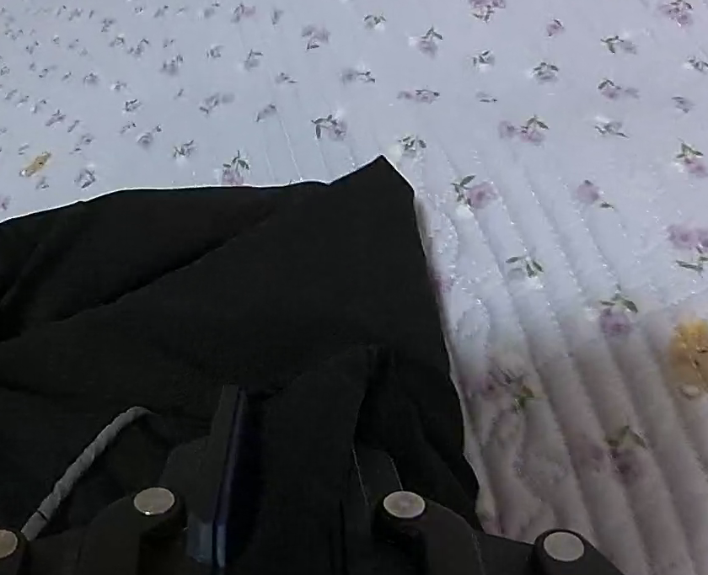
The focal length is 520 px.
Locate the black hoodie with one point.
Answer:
(141, 302)

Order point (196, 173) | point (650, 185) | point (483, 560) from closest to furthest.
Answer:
1. point (483, 560)
2. point (650, 185)
3. point (196, 173)

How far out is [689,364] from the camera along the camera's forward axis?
0.114 meters

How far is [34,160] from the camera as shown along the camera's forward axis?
0.253m

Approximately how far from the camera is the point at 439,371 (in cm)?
12.8

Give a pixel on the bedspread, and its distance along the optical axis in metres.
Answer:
(630, 50), 0.171 metres

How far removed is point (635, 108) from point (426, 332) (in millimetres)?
114

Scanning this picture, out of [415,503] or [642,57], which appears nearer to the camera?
[415,503]

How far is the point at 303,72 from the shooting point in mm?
221

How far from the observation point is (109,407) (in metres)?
0.137

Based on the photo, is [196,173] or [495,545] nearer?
[495,545]

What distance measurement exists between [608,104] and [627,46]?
0.038 m

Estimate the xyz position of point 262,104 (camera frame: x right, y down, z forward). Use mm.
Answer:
(-39, -81, 218)

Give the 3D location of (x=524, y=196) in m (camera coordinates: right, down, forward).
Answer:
(0.054, -0.028, 0.155)

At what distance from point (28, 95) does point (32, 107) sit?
2.2 cm

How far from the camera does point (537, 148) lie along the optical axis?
16.2cm

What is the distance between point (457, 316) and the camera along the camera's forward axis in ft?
0.470

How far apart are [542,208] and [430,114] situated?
0.197ft

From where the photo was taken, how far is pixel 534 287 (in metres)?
0.139
